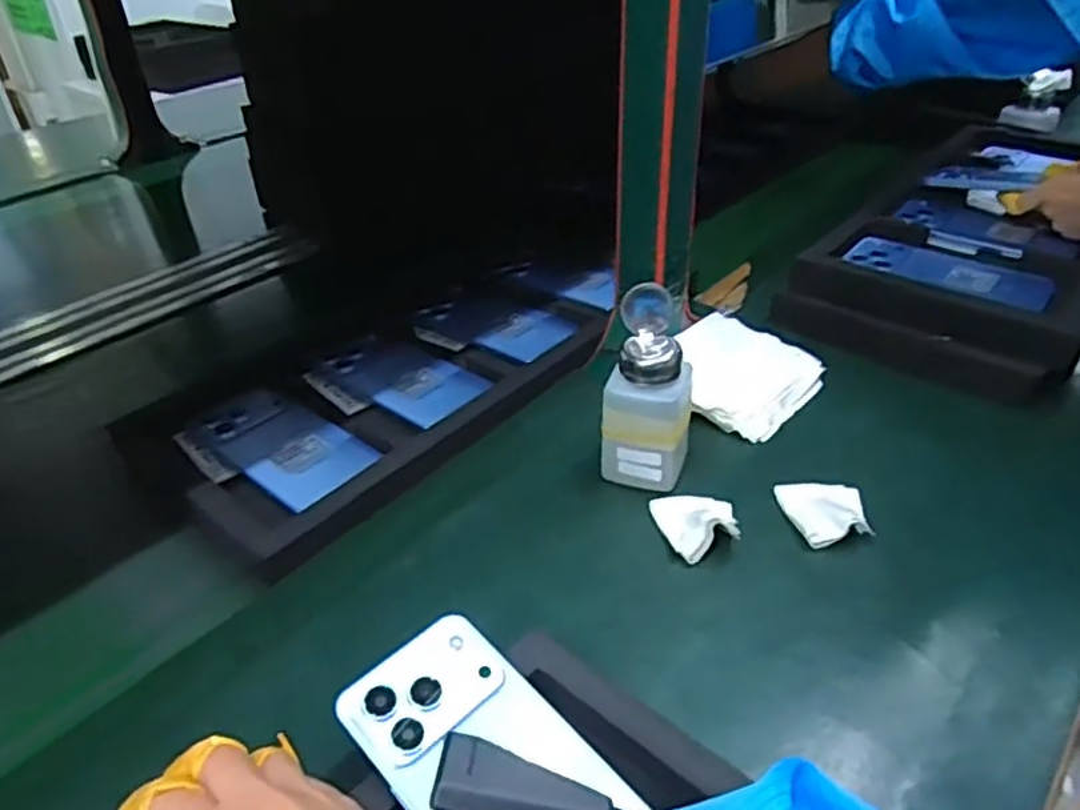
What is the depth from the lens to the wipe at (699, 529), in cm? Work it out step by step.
Opposite edges: (658, 530), (740, 530)
True span parallel to the image plane ≈ 5.1 cm
Span in the image = 740 - 658 = 82 px
Focal length ≈ 780 px
Depth = focal length × true span / span in the image = 780 × 5.1 / 82 = 48.5 cm
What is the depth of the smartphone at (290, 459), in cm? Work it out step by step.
Opposite edges: (175, 437), (380, 457)
True span parallel to the image plane ≈ 15.6 cm
Span in the image = √((380 - 175)² + (457 - 437)²) = 206 px
Depth = focal length × true span / span in the image = 780 × 15.6 / 206 = 59.1 cm
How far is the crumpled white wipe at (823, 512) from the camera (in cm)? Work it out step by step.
Opposite edges: (773, 488), (873, 533)
True span parallel to the image plane ≈ 7.0 cm
Span in the image = √((873 - 773)² + (533 - 488)²) = 110 px
Depth = focal length × true span / span in the image = 780 × 7.0 / 110 = 49.6 cm
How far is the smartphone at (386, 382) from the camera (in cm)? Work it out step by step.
Opposite edges: (312, 366), (475, 398)
True span parallel to the image plane ≈ 14.0 cm
Span in the image = √((475 - 312)² + (398 - 366)²) = 166 px
Depth = focal length × true span / span in the image = 780 × 14.0 / 166 = 65.8 cm
